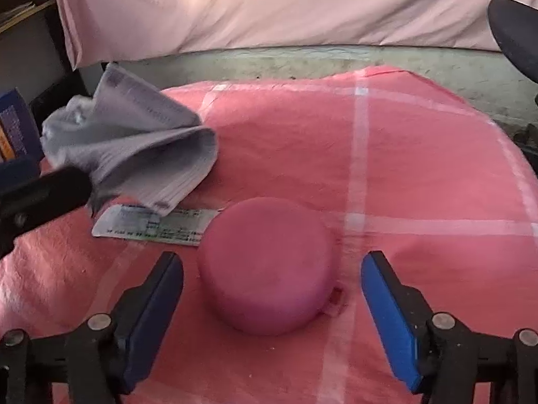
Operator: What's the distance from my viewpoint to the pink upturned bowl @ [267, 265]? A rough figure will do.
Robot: 11 centimeters
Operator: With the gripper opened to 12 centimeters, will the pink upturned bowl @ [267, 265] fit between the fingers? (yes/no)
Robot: Yes
